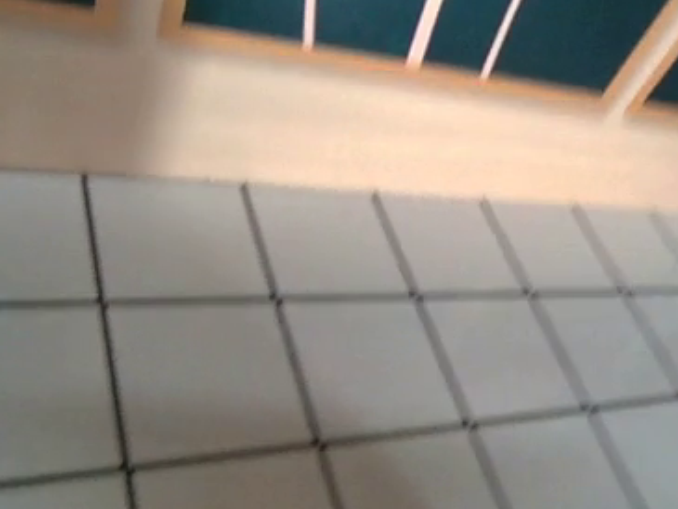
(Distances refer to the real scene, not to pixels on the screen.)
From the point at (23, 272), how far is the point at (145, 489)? 14.0 cm
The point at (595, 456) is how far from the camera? 45.6 cm
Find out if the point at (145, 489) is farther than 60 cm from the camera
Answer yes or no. No
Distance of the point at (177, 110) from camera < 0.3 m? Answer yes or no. No
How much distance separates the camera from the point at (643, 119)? 57.8 cm
